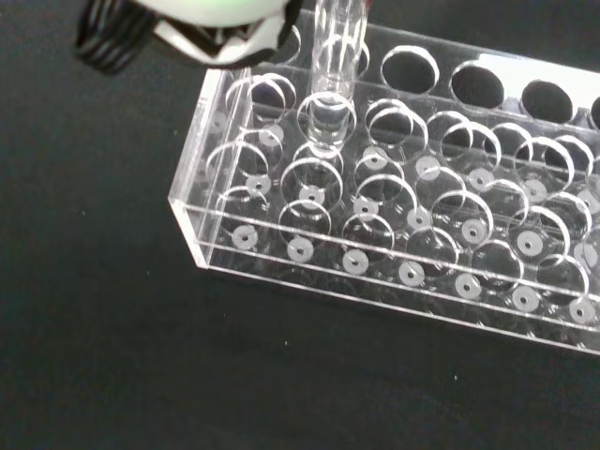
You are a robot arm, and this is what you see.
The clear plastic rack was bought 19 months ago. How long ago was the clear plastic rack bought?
19 months ago

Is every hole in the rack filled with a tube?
No, most of the holes are empty.

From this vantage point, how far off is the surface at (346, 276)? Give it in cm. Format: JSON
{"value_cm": 23.9}

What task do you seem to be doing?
Placing or removing a test tube

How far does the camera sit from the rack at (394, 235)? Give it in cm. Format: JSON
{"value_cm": 24.0}

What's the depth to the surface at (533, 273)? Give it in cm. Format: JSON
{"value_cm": 24.2}

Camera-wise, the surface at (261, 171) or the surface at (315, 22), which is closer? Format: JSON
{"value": "surface at (315, 22)"}

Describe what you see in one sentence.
A clear test tube is in a transparent plastic rack with rows of round holes on a dark surface, with part of a gripper visible at the top.

